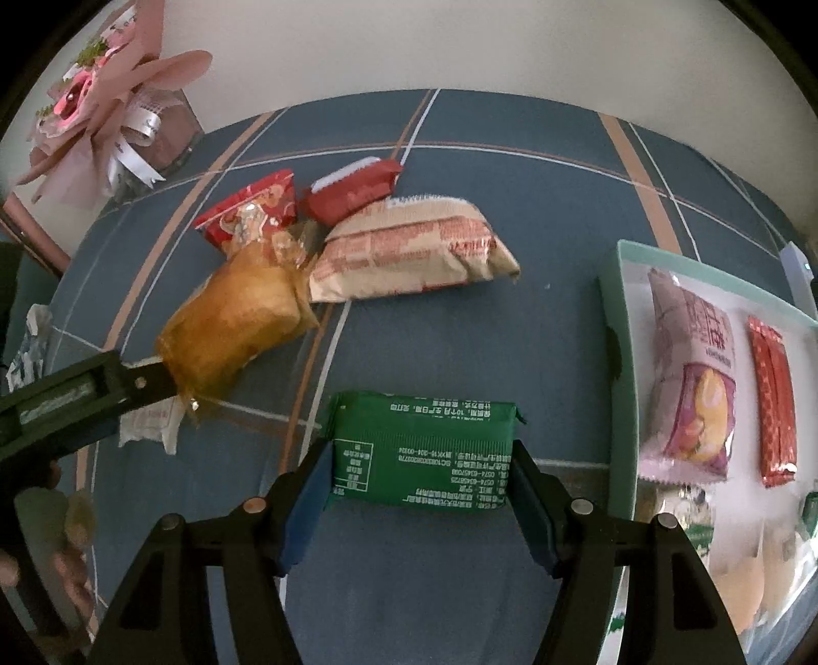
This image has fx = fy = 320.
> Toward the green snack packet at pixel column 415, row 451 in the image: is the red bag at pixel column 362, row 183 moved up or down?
down
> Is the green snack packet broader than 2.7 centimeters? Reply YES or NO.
YES
